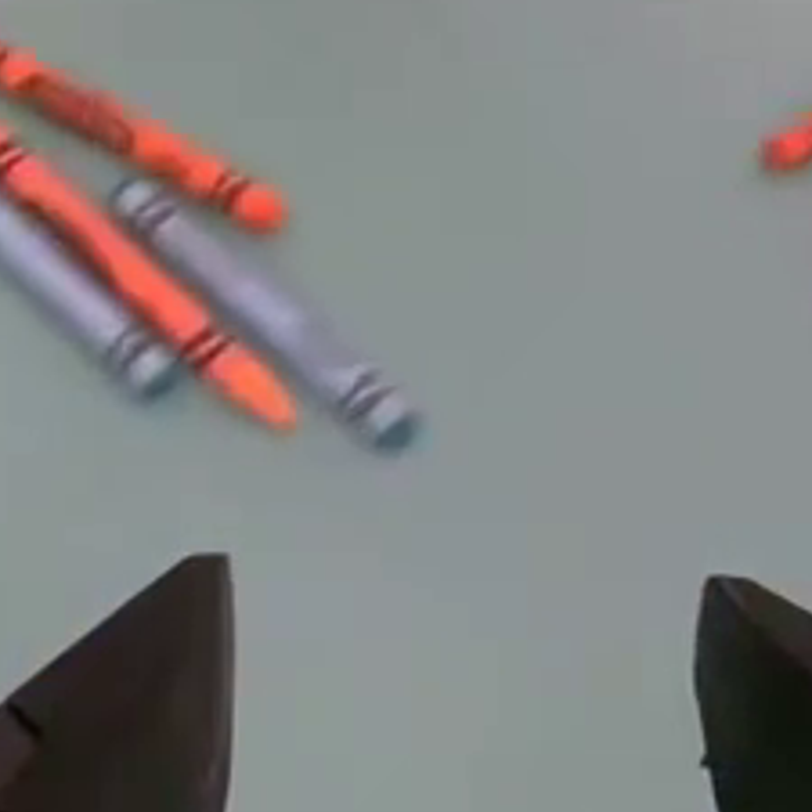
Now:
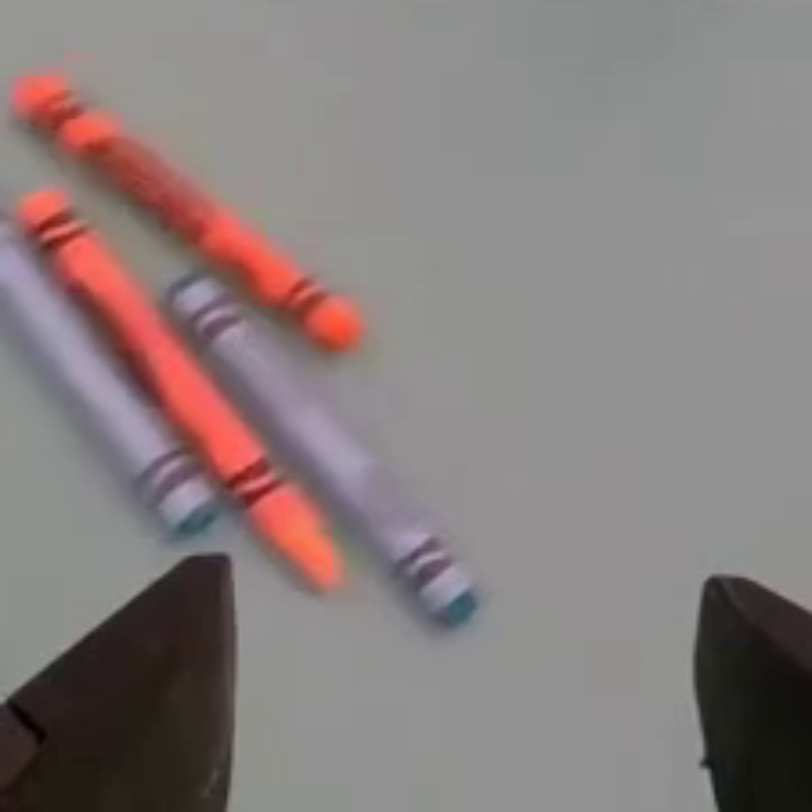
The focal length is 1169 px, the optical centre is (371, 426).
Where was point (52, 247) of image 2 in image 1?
[1, 170]
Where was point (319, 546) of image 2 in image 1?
[268, 391]
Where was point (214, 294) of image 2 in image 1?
[150, 193]
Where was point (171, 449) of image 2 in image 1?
[128, 325]
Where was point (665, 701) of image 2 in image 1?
[592, 491]
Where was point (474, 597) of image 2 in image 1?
[412, 422]
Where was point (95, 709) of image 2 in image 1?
on the gripper
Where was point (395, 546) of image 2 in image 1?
[335, 385]
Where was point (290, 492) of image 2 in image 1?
[237, 349]
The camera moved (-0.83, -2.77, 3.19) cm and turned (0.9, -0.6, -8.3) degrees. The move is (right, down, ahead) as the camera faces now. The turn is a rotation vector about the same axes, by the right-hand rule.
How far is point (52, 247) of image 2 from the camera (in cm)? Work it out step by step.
Match in image 1: (1, 170)
Lens distortion: small
With the camera's turn undone = (1, 170) rotated by (-0.9, 0.6, 8.3) degrees = (55, 140)
Shift in y = 140 − 247 = -107 px
Pixels from centre = 140 − 426 = -286 px
Depth = (focal length × move down − pixels from centre × move ahead) ÷ shift = (1169 × (-2.77) − (-286) × 3.19) ÷ (-107) = (-3238.13 − (-912.34)) ÷ (-107) = -2325.79 ÷ (-107) = 21.7 cm
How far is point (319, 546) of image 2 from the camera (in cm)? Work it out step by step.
Match in image 1: (268, 391)
Lens distortion: small
With the camera's turn undone = (268, 391) rotated by (-0.9, 0.6, 8.3) degrees = (285, 396)
Shift in y = 396 − 546 = -150 px
Pixels from centre = 396 − 426 = -30 px
Depth = (focal length × move down − pixels from centre × move ahead) ÷ shift = (1169 × (-2.77) − (-30) × 3.19) ÷ (-150) = (-3238.13 − (-95.7)) ÷ (-150) = -3142.43 ÷ (-150) = 20.9 cm
